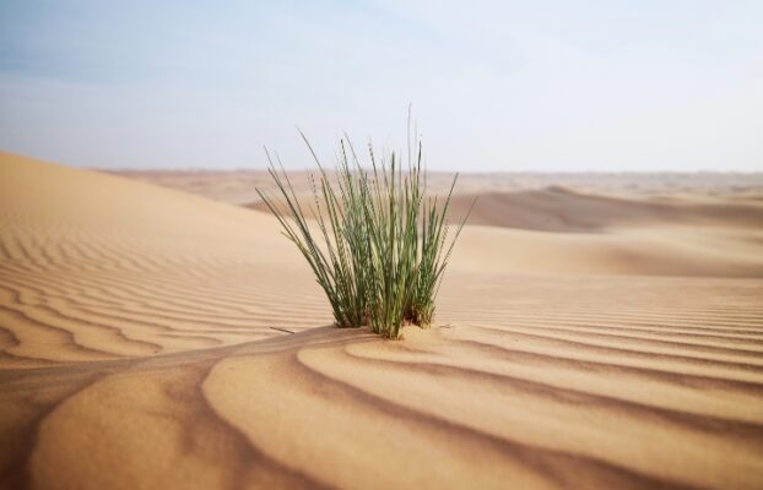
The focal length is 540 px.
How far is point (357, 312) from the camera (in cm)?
112.0
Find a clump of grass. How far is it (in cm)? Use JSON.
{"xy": [371, 237], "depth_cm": 114.0}
